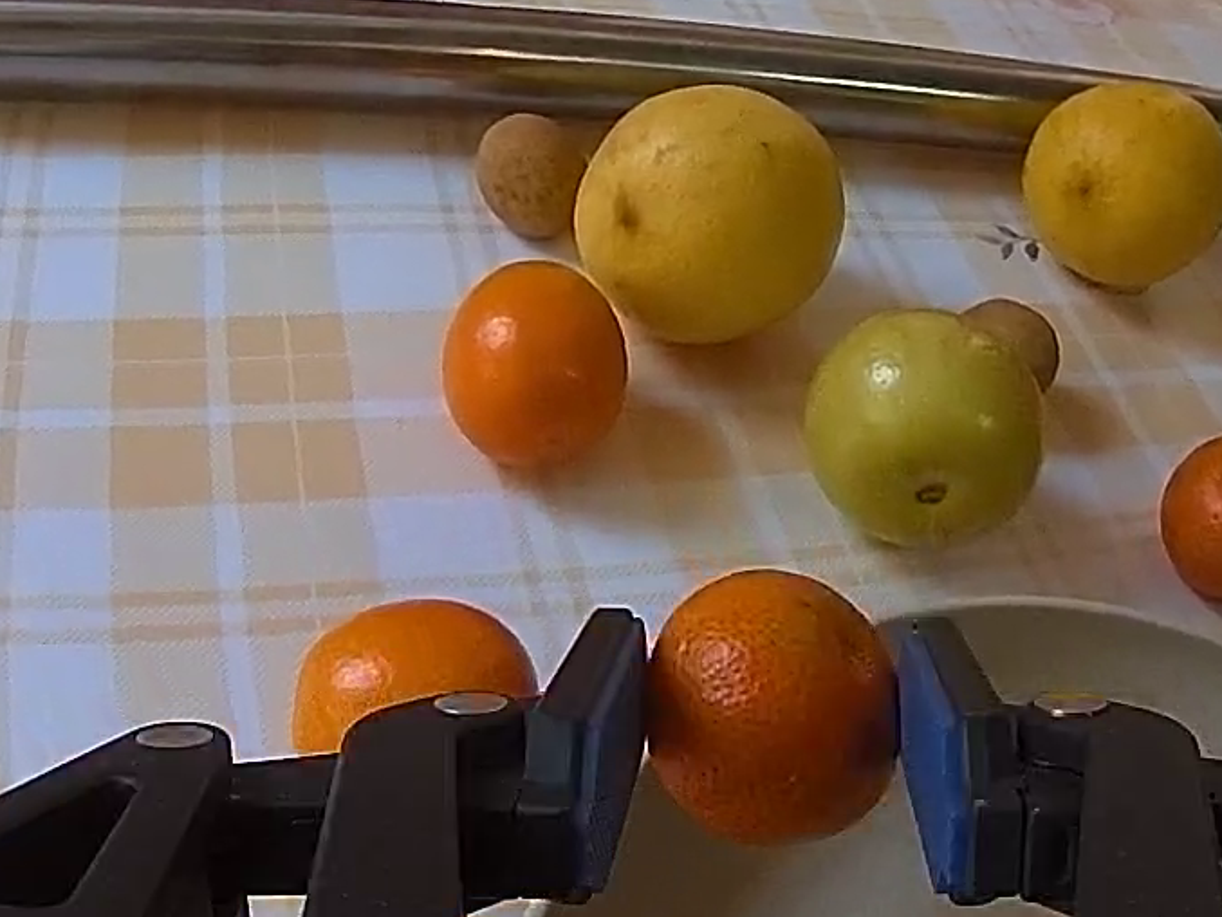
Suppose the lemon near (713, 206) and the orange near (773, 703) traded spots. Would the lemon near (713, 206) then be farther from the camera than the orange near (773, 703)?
no
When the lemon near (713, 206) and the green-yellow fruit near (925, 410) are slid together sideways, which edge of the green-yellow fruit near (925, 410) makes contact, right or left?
left
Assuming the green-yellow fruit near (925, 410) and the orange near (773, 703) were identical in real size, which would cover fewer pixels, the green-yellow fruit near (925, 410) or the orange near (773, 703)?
the green-yellow fruit
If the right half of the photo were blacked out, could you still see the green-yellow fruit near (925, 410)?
no
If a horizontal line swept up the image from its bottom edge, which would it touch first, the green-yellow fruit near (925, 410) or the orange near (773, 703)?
the orange
